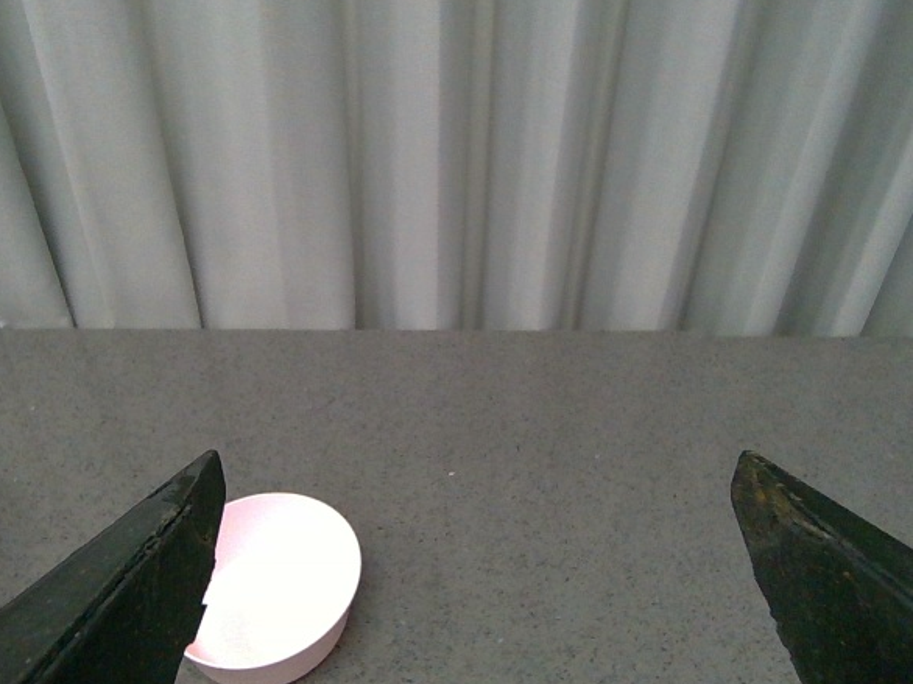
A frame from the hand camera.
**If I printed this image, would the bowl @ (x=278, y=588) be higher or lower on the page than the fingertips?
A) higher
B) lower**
B

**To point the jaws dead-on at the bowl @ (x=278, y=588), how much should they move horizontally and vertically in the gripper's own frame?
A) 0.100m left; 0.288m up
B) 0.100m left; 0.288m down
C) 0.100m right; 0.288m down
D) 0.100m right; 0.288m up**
B

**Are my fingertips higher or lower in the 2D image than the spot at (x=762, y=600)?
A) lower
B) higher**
B

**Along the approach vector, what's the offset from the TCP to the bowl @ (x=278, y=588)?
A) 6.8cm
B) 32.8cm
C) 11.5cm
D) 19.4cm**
D

